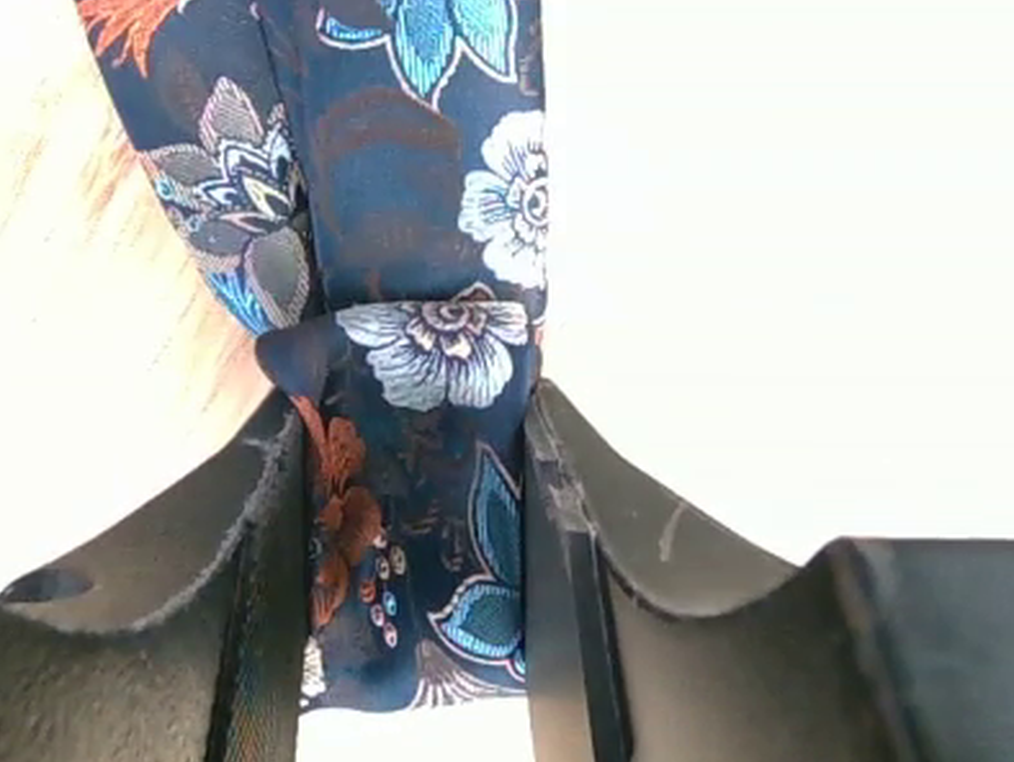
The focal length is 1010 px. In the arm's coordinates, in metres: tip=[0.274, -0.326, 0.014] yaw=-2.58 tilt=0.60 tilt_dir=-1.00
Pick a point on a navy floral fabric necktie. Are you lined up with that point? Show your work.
Navy floral fabric necktie: pixel (315, 34)
Spot straight below the gripper: (422, 381)
Offset right in the image ~ -0.013 m
Offset up in the image ~ 0.051 m
Image right, in the arm's axes = (cos(yaw), sin(yaw)) = (cos(-2.58), sin(-2.58)) = (-0.846, -0.533)
Image up, in the arm's axes = (-sin(yaw), cos(yaw)) = (0.533, -0.846)
Move = offset right * image right + offset up * image up = -0.013 * (-0.846, -0.533) + 0.051 * (0.533, -0.846) = (0.038, -0.036) m
New position = tip + move = (0.274, -0.326) + (0.038, -0.036) = (0.312, -0.362) m
Length of the move = sqrt(0.038**2 + (-0.036)**2) = 0.052 m
Lined up (within 0.02 m)? 0.052 >= 0.02, so no
